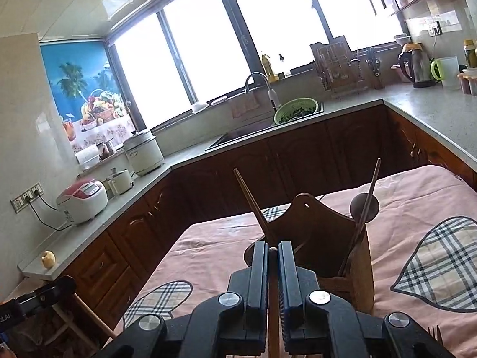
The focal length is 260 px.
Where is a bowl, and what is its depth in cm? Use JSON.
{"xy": [288, 108], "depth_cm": 163.0}
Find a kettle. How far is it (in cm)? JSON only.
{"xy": [414, 60], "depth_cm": 109.6}
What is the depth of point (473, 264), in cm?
25.9
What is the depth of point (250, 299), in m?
0.079
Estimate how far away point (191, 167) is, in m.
1.574
